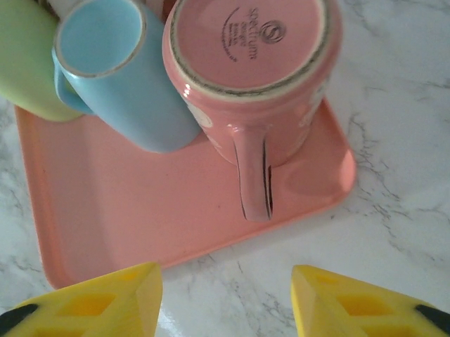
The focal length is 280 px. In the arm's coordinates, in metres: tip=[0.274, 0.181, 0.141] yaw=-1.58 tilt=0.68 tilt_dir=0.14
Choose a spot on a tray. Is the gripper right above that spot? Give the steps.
Tray: at (117, 206)
Where the gripper would land: (247, 254)
Offset right in the picture: about -0.112 m
Offset up in the picture: about 0.040 m
Picture right, in the arm's axes = (cos(yaw), sin(yaw)) = (cos(-1.58), sin(-1.58)) = (-0.009, -1.000)
Picture up, in the arm's axes = (-sin(yaw), cos(yaw)) = (1.000, -0.009)
Move = offset right * picture right + offset up * picture up = -0.112 * (-0.009, -1.000) + 0.040 * (1.000, -0.009) = (0.041, 0.112) m
New position = tip + move = (0.274, 0.181) + (0.041, 0.112) = (0.315, 0.293) m
Length of the move = sqrt(0.041^2 + 0.112^2) = 0.119 m
Lined up (within 0.02 m)? 0.119 >= 0.02, so no
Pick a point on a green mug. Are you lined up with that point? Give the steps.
Green mug: at (27, 26)
Where the gripper would land: (247, 254)
Offset right in the picture: about -0.147 m
Offset up in the picture: about 0.158 m
Picture right, in the arm's axes = (cos(yaw), sin(yaw)) = (cos(-1.58), sin(-1.58)) = (-0.009, -1.000)
Picture up, in the arm's axes = (-sin(yaw), cos(yaw)) = (1.000, -0.009)
Move = offset right * picture right + offset up * picture up = -0.147 * (-0.009, -1.000) + 0.158 * (1.000, -0.009) = (0.159, 0.146) m
New position = tip + move = (0.274, 0.181) + (0.159, 0.146) = (0.433, 0.327) m
Length of the move = sqrt(0.159^2 + 0.146^2) = 0.216 m
Lined up (within 0.02 m)? 0.216 >= 0.02, so no
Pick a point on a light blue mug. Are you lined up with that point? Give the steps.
Light blue mug: at (107, 52)
Where the gripper would land: (247, 254)
Offset right in the picture: about -0.070 m
Offset up in the picture: about 0.113 m
Picture right, in the arm's axes = (cos(yaw), sin(yaw)) = (cos(-1.58), sin(-1.58)) = (-0.009, -1.000)
Picture up, in the arm's axes = (-sin(yaw), cos(yaw)) = (1.000, -0.009)
Move = offset right * picture right + offset up * picture up = -0.070 * (-0.009, -1.000) + 0.113 * (1.000, -0.009) = (0.114, 0.069) m
New position = tip + move = (0.274, 0.181) + (0.114, 0.069) = (0.388, 0.250) m
Length of the move = sqrt(0.114^2 + 0.069^2) = 0.133 m
Lined up (within 0.02 m)? 0.133 >= 0.02, so no
